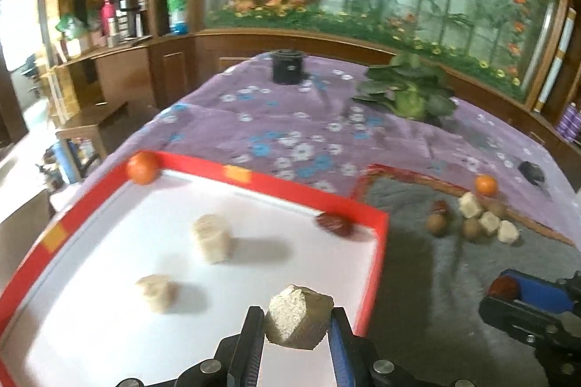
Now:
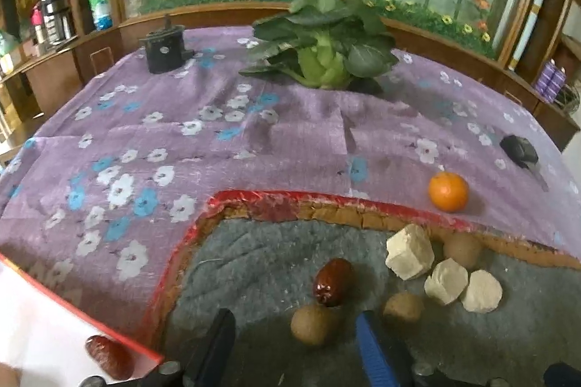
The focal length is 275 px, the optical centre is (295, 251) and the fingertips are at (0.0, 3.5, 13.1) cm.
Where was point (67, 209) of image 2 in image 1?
[253, 155]
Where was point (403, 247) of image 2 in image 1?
[468, 200]
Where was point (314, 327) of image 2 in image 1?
[438, 223]
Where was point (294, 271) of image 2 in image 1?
[420, 205]
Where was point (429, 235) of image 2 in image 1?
[478, 200]
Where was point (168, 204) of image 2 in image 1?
[339, 165]
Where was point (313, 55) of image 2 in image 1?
[405, 96]
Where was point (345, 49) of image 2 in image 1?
[425, 95]
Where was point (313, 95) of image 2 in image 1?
[404, 123]
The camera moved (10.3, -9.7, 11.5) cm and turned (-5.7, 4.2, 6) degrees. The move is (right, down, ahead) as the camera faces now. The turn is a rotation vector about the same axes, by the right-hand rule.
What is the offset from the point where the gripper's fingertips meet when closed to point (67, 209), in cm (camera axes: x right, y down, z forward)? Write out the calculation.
Match in image 1: (253, 155)
Lens distortion: too large to triangulate
Estimated depth ≈ 16.3 cm
Right of the camera ≈ -18.4 cm
Down from the camera ≈ -3.4 cm
Offset = (right, down, depth) - fingertips = (-18.4, -3.4, 16.3) - (0.0, 3.5, 13.1) = (-18.4, -6.9, 3.2) cm
Between the fingers? no
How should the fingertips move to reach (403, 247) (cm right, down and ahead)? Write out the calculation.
Match in image 1: (468, 200)
Lens distortion: too large to triangulate
Estimated depth ≈ 13.6 cm
Right of the camera ≈ 5.7 cm
Down from the camera ≈ -0.2 cm
Offset = (right, down, depth) - fingertips = (5.7, -0.2, 13.6) - (0.0, 3.5, 13.1) = (5.7, -3.7, 0.5) cm
Between the fingers? no
